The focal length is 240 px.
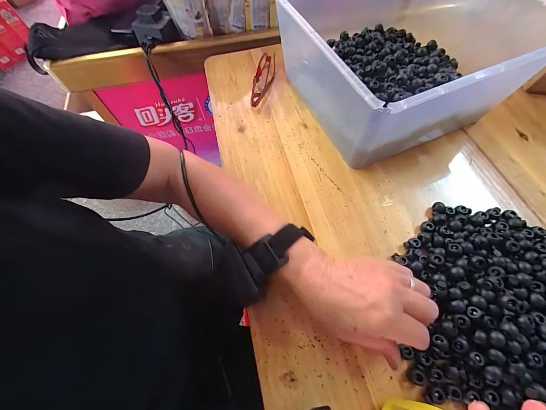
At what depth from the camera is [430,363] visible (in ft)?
0.824

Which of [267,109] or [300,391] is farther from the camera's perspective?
[267,109]

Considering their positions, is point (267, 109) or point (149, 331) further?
point (267, 109)

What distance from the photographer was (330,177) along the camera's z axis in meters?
0.371

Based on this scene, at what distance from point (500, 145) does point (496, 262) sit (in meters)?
0.219

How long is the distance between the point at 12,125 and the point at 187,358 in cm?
32.1

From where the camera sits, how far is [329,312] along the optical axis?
0.214 meters

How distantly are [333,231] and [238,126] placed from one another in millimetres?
242

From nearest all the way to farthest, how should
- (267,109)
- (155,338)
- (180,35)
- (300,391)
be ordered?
(300,391), (155,338), (267,109), (180,35)

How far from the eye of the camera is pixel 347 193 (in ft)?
1.176

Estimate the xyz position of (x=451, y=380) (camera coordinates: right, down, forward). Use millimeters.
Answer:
(181, 178, 248)

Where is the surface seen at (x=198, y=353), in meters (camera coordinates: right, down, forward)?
(-0.105, 0.209, 0.343)

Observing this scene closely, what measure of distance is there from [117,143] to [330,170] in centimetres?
27.7

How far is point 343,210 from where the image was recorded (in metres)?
0.345

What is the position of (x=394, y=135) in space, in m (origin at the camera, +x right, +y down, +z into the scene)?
(0.154, -0.088, 0.310)

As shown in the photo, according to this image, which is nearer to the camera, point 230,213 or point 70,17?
point 230,213

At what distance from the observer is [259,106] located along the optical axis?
0.444 m

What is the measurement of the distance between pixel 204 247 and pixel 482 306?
427 mm

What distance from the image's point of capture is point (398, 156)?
380mm

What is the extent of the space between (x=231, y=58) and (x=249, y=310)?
0.481 m

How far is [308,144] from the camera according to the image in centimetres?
39.9

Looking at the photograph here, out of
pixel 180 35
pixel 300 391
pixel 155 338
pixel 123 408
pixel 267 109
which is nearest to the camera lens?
pixel 300 391

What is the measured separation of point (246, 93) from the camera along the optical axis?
46.1 cm
